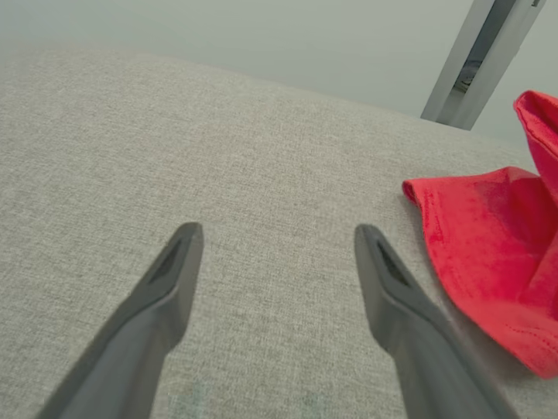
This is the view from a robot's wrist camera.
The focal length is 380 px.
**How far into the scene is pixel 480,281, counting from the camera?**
204 millimetres

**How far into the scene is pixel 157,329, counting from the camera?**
74 millimetres

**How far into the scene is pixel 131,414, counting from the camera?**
64 millimetres

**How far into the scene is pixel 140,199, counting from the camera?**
214 millimetres

